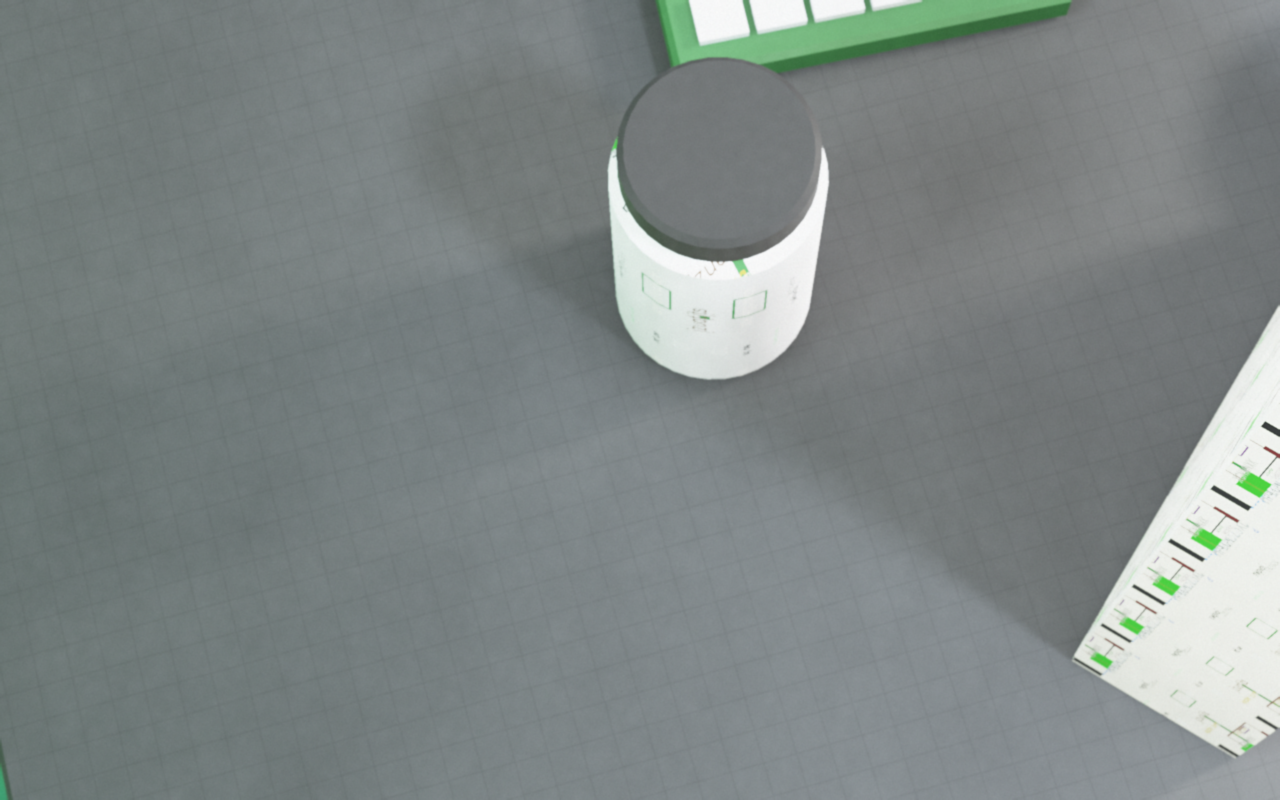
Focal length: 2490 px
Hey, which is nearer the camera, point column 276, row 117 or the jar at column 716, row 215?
The jar at column 716, row 215.

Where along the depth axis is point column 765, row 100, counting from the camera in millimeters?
679 mm.

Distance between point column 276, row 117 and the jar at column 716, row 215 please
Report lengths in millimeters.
200 mm.

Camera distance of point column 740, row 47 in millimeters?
798 mm.

